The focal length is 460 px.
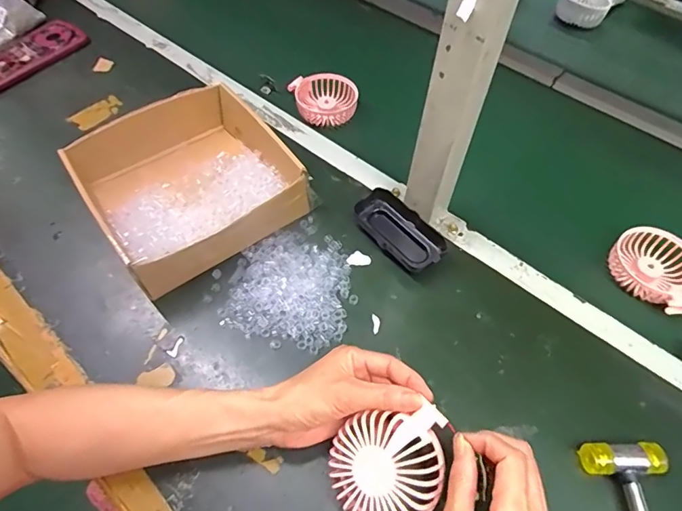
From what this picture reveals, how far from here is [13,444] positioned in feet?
1.089

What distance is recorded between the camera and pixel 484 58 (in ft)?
1.197

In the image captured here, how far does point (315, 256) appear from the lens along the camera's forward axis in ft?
1.600

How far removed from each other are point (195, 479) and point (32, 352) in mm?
209

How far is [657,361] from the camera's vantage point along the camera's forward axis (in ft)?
1.491

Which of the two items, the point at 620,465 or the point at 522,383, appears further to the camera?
the point at 522,383

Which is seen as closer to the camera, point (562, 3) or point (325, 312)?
point (325, 312)

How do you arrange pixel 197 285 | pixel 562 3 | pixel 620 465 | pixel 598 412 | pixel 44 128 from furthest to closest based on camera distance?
pixel 562 3 > pixel 44 128 > pixel 197 285 > pixel 598 412 > pixel 620 465

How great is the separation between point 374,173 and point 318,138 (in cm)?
9.8

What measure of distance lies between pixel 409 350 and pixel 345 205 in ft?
0.622

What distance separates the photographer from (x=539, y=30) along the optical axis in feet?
2.648

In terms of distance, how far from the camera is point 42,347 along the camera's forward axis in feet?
1.457

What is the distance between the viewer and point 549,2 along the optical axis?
85.6 cm

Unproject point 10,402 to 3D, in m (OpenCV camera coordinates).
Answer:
(-0.252, 0.112, 0.348)

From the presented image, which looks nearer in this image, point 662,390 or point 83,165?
point 662,390

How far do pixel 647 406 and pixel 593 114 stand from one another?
19.24 inches

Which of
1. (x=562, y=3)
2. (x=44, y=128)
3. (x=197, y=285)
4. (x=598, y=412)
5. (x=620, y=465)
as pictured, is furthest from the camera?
(x=562, y=3)

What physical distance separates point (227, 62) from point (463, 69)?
0.721m

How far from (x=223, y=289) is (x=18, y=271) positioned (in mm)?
224

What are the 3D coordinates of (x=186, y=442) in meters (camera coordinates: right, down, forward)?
(-0.120, 0.146, 0.356)

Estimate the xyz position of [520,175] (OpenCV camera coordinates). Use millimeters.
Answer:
(232, -104, 590)

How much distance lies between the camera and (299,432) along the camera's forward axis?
1.180ft

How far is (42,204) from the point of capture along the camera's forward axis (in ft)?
1.779
